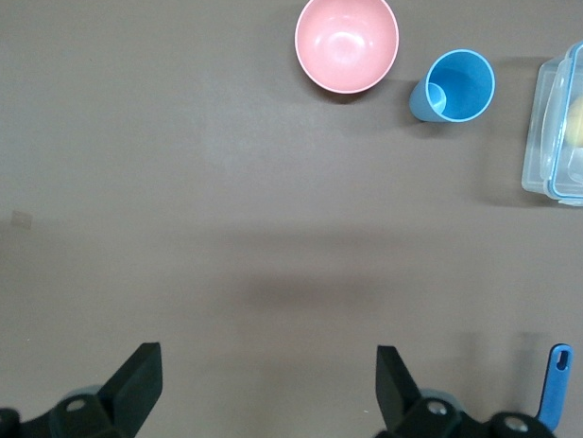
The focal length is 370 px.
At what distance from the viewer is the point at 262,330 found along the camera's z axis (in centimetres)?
57.8

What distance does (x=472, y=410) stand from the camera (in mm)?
595

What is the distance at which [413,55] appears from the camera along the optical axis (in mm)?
522

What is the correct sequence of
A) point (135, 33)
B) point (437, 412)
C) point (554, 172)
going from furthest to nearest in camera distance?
point (135, 33) → point (554, 172) → point (437, 412)

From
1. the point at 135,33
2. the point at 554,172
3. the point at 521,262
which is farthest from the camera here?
the point at 521,262

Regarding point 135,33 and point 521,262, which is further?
point 521,262

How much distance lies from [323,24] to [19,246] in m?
0.558

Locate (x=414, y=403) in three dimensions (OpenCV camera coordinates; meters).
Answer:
(0.037, 0.056, 0.110)

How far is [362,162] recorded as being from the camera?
1.779 feet

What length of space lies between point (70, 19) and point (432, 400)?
0.638m

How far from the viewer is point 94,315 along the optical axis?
0.575 meters

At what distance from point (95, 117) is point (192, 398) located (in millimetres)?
462

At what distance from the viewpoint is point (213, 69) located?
52.6 centimetres

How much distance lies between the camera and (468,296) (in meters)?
0.569

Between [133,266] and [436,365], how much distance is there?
505 mm

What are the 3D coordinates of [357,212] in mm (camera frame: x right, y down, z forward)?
(100, -10, 552)

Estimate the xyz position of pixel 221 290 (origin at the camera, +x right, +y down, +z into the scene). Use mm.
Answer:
(-108, 112, 569)

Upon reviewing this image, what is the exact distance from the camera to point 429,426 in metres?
0.096

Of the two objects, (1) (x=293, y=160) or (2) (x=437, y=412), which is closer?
(2) (x=437, y=412)

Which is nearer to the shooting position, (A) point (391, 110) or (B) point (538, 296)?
(A) point (391, 110)

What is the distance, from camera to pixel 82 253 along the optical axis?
562 mm

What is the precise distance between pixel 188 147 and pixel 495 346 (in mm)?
575

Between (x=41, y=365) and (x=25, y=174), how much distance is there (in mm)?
305
